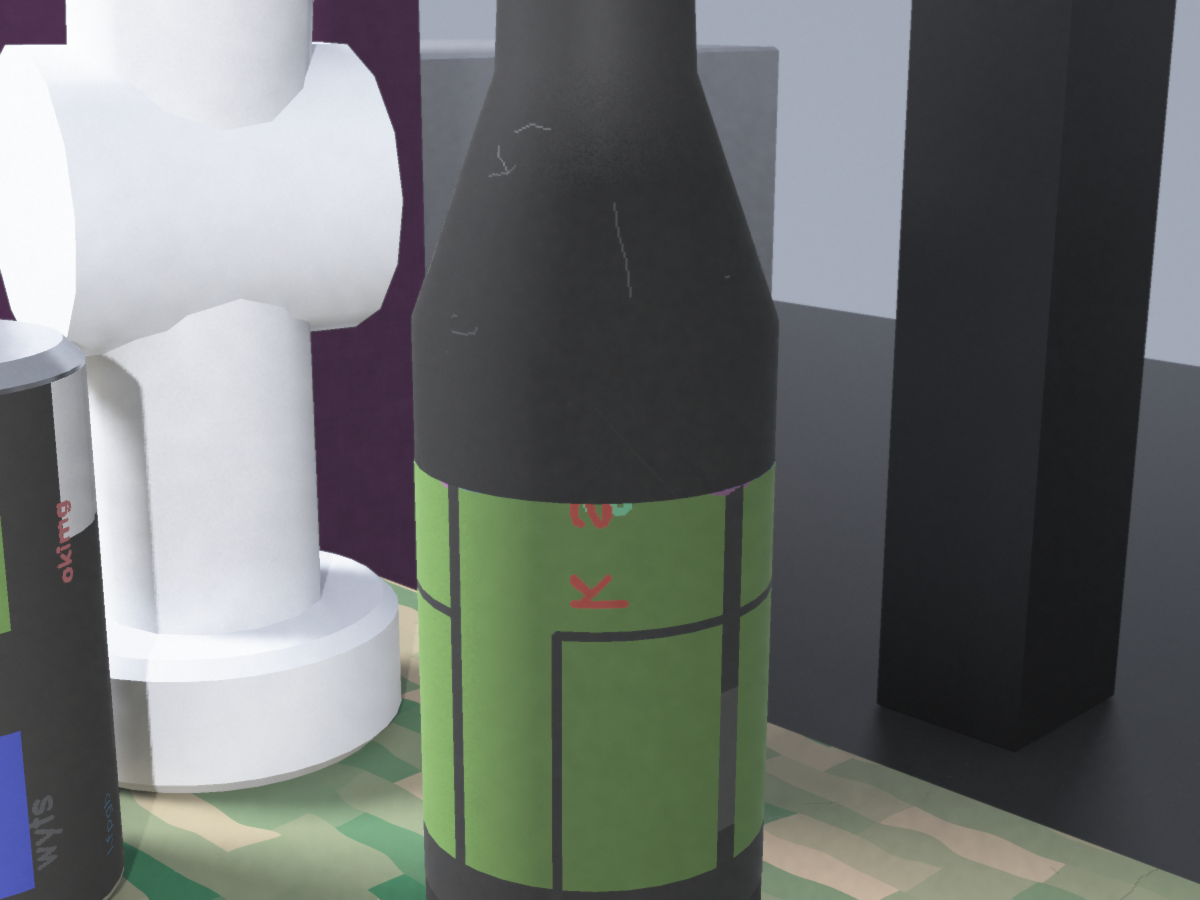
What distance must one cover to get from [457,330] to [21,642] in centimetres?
12.6

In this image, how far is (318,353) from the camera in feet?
4.58

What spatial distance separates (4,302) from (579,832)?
1031mm

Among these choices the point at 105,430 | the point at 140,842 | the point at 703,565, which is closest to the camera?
the point at 703,565

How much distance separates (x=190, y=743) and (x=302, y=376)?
0.09m

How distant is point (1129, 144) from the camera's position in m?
2.22

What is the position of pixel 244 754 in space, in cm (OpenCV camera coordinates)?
(-8.6, 7.4, 40.5)

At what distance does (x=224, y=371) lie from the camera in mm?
402

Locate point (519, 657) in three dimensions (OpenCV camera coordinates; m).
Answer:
(-0.012, 0.032, 0.258)

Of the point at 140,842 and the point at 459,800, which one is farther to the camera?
the point at 140,842

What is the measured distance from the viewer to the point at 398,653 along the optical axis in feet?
1.47

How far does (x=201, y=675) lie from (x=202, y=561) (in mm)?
29

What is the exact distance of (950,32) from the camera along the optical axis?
2173 mm

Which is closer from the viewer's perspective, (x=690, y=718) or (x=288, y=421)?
(x=690, y=718)

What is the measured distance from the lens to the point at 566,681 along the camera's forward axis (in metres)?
0.26

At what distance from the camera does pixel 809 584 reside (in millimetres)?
2980

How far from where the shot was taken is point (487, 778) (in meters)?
0.27

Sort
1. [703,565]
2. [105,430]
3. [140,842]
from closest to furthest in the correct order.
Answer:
[703,565] → [140,842] → [105,430]

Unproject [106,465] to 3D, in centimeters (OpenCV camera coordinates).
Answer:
(-12.2, 0.4, 41.3)

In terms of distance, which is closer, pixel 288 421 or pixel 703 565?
pixel 703 565

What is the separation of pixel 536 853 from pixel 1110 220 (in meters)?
2.10

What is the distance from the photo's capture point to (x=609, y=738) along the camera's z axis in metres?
0.26

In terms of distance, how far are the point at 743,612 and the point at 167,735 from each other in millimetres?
190
